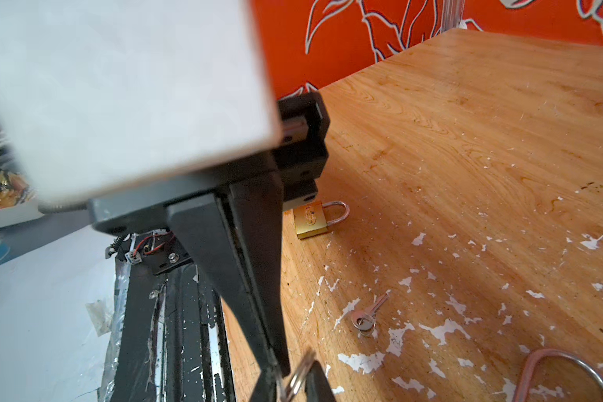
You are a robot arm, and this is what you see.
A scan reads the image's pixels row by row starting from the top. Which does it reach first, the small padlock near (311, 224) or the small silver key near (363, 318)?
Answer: the small padlock
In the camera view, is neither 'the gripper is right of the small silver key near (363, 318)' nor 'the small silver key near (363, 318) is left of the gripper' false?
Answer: no
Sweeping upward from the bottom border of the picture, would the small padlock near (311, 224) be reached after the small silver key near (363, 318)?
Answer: yes
